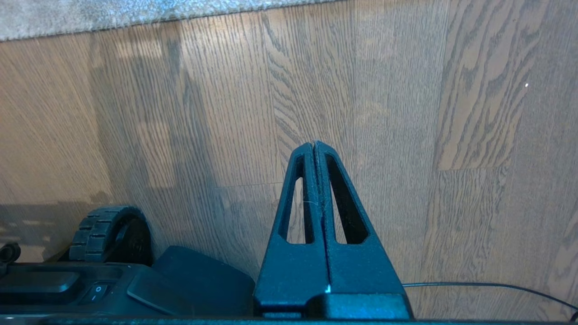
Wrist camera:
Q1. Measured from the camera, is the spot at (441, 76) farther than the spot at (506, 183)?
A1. no

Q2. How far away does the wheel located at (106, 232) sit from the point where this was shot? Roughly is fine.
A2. 44 centimetres

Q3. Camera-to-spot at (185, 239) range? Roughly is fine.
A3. 57 centimetres

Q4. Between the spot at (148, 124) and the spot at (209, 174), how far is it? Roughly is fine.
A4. 13 centimetres

